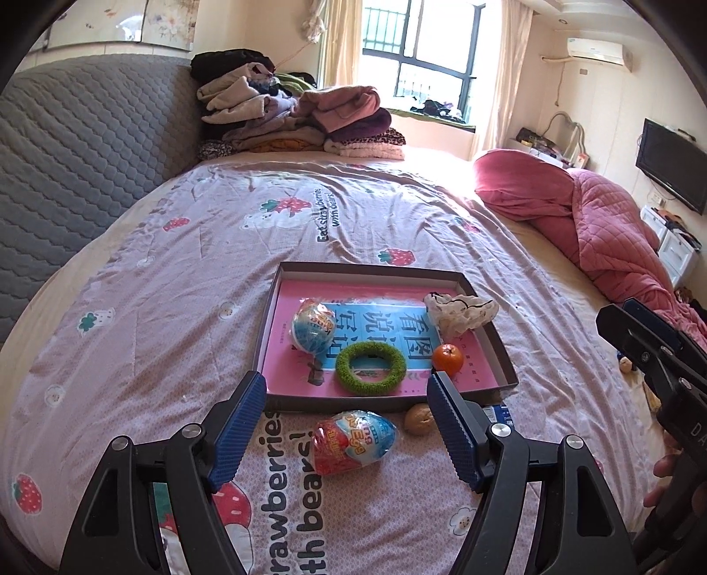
| the toy egg at column 313, row 322 width (real) (inches) | 1.9 |
| depth at the toy egg at column 313, row 322 (inches) | 11.4 |
